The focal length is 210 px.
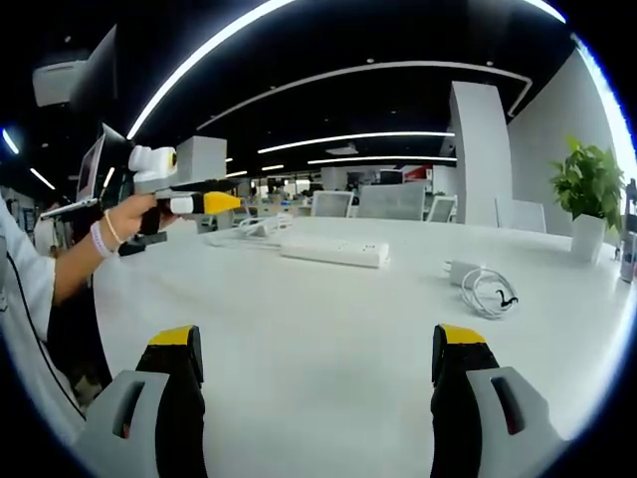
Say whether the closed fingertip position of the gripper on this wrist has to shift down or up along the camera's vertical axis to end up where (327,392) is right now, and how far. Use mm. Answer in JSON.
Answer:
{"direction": "down", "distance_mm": 41}

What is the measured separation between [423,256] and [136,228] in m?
0.51

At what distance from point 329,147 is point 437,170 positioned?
2647 millimetres

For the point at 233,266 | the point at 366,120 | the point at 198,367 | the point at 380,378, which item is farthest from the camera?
the point at 366,120

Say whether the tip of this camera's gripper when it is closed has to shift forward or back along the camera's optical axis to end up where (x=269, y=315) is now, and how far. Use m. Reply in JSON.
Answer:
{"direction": "forward", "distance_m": 0.072}

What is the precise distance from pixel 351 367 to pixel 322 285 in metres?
0.15

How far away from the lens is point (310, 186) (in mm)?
4925

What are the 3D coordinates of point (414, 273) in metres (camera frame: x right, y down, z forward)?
(0.151, 0.055, 0.301)

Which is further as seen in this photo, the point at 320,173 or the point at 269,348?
the point at 320,173

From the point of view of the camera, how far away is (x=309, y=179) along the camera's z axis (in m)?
4.92

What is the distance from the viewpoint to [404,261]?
0.36 meters

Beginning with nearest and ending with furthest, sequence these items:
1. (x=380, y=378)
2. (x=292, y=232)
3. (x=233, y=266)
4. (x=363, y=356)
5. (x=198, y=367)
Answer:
(x=198, y=367)
(x=380, y=378)
(x=363, y=356)
(x=233, y=266)
(x=292, y=232)

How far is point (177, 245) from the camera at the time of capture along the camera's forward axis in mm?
512

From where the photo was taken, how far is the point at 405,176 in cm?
459.8

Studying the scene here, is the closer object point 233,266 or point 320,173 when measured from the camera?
point 233,266

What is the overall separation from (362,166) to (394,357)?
206.20 inches

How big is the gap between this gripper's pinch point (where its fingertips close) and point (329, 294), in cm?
12.1

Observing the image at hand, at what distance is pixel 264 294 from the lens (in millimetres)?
248

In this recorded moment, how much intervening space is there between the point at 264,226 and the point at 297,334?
0.51 m

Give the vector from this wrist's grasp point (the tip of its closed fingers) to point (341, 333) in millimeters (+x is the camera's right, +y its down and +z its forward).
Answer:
(10, 28, 43)

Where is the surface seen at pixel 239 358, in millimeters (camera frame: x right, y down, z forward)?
(-60, 92, 134)

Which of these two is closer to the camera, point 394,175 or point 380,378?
point 380,378

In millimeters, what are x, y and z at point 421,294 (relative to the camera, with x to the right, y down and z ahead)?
(129, 70, 232)

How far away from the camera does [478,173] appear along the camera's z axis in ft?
6.75

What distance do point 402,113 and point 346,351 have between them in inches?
168.34

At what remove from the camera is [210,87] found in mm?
2303

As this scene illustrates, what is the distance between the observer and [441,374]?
6.3 centimetres
